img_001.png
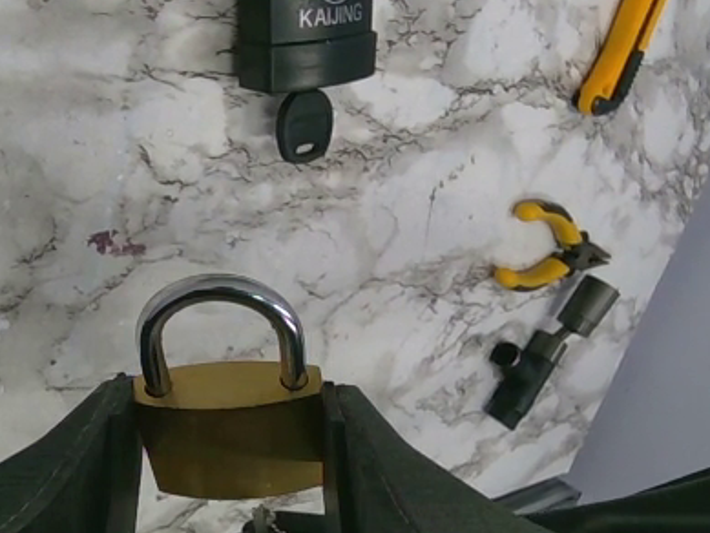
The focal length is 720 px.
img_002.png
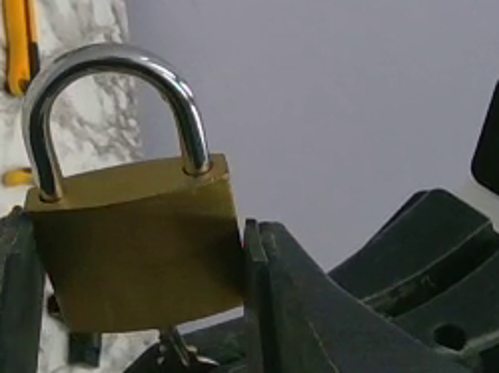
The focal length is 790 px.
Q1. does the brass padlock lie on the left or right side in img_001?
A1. left

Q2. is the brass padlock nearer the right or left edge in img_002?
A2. left

